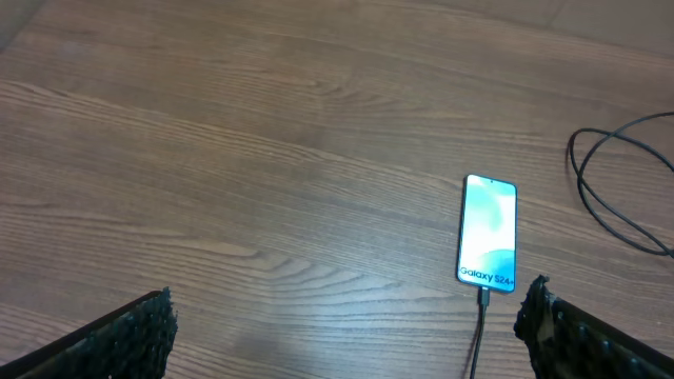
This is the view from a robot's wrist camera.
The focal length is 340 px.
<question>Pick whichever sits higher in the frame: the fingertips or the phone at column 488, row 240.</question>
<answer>the phone at column 488, row 240</answer>
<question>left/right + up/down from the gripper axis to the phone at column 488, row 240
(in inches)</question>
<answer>right: 7.9in and down: 7.5in</answer>
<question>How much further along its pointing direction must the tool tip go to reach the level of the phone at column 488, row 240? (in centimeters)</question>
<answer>31.2cm</answer>
